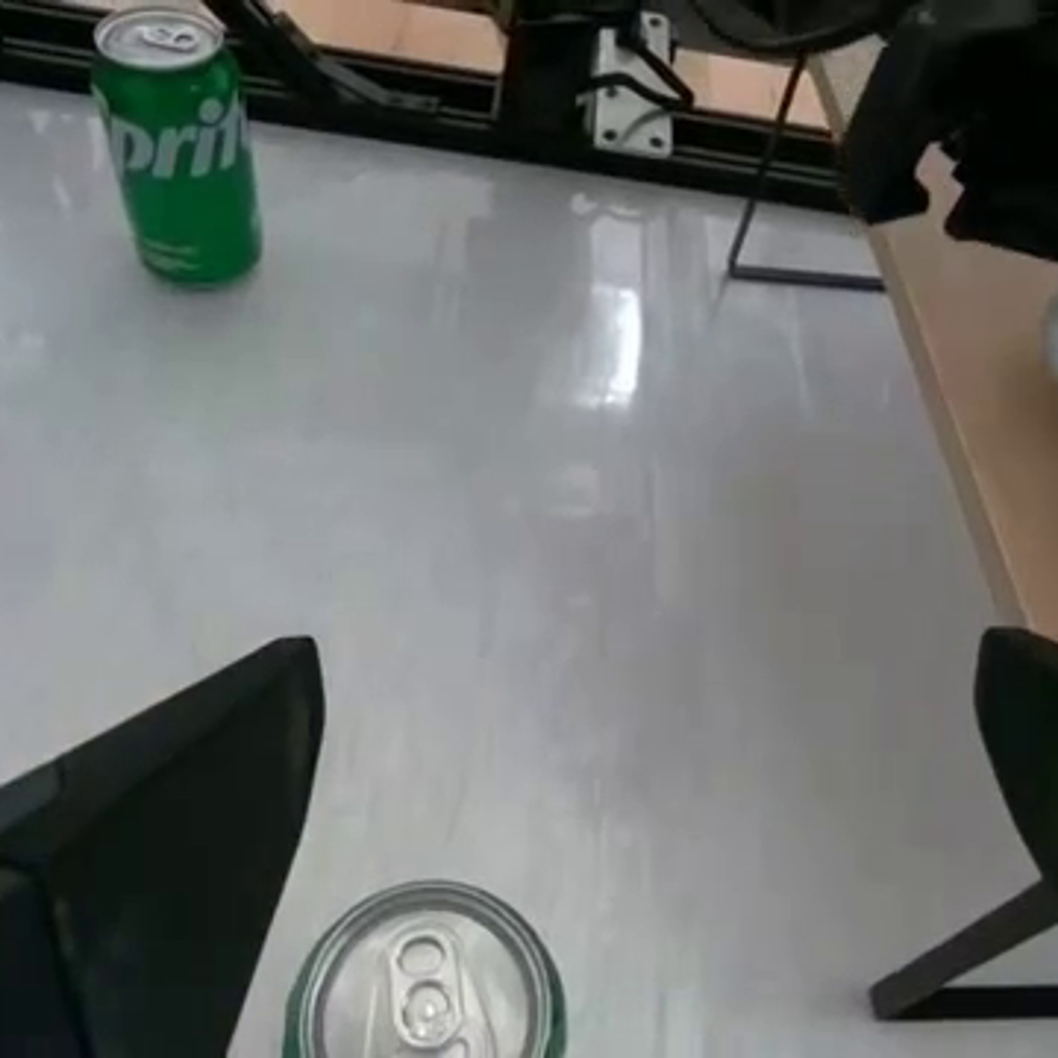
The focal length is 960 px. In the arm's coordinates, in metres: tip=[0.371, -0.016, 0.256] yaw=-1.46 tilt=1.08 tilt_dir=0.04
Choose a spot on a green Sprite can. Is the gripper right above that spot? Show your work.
Green Sprite can: pixel (427, 983)
Where the gripper would land: (530, 1017)
Gap right in the picture: about -0.024 m
Gap up in the picture: about 0.006 m
Picture right, in the arm's axes = (cos(yaw), sin(yaw)) = (cos(-1.46), sin(-1.46)) = (0.111, -0.994)
Picture up, in the arm's axes = (-sin(yaw), cos(yaw)) = (0.994, 0.111)
Move = gap right * picture right + gap up * picture up = -0.024 * (0.111, -0.994) + 0.006 * (0.994, 0.111) = (0.003, 0.025) m
Target = tip + move = (0.371, -0.016) + (0.003, 0.025) = (0.374, 0.009) m
Length of the move = sqrt(0.003^2 + 0.025^2) = 0.025 m
Lined up (within 0.02 m)? 0.025 >= 0.02, so no
